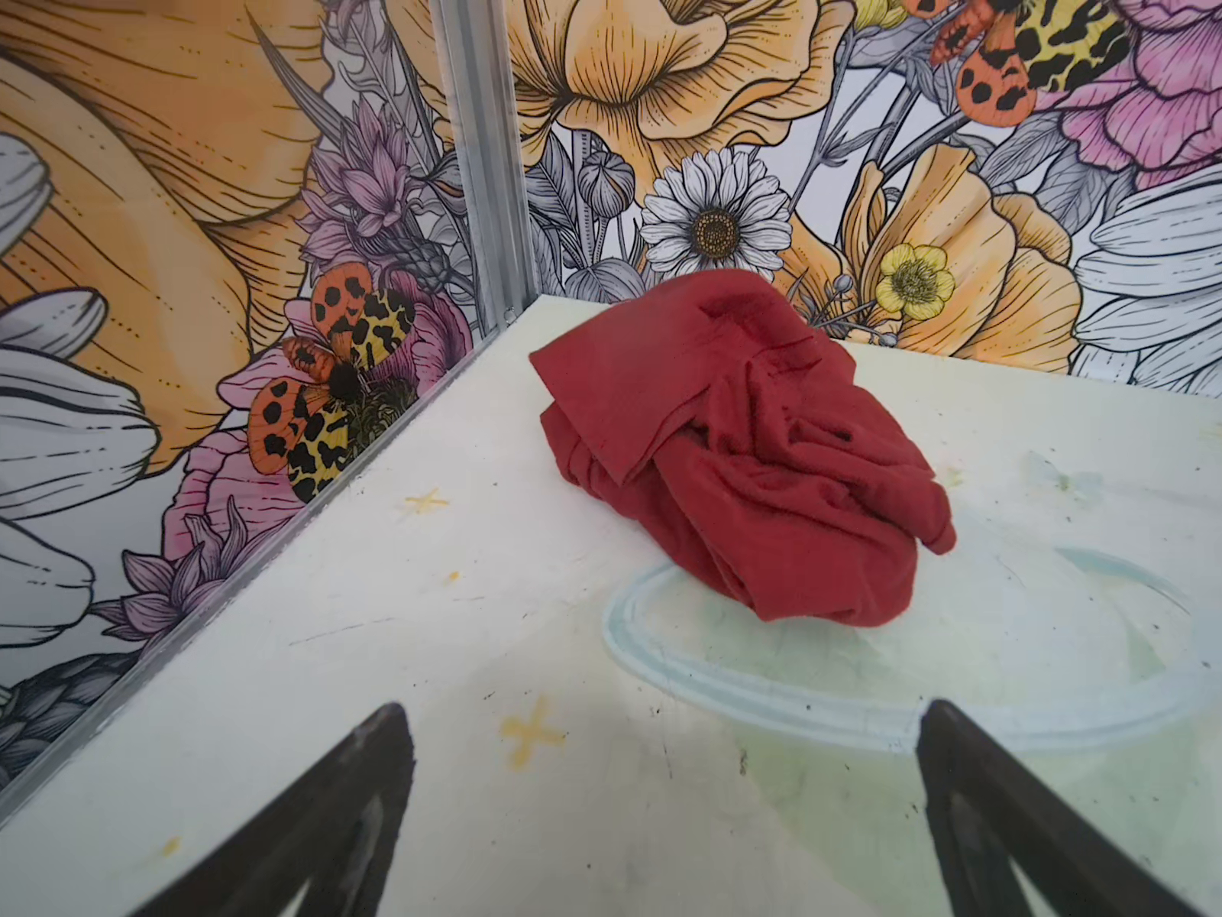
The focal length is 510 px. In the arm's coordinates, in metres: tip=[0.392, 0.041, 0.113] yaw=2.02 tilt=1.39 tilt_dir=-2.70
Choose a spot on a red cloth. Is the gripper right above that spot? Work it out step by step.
Red cloth: pixel (709, 422)
Going straight down, the gripper lands at: (653, 912)
Gap right in the picture ≈ 0.018 m
Gap up in the picture ≈ 0.120 m
Picture right, in the arm's axes = (cos(yaw), sin(yaw)) = (cos(2.02), sin(2.02)) = (-0.434, 0.901)
Picture up, in the arm's axes = (-sin(yaw), cos(yaw)) = (-0.901, -0.434)
Move = gap right × picture right + gap up × picture up = 0.018 × (-0.434, 0.901) + 0.120 × (-0.901, -0.434) = (-0.116, -0.036) m
Target = tip + move = (0.392, 0.041) + (-0.116, -0.036) = (0.276, 0.005) m
Distance to move = √((-0.116)² + (-0.036)²) = 0.121 m
Lined up (within 0.02 m)? 0.121 ≥ 0.02, so no
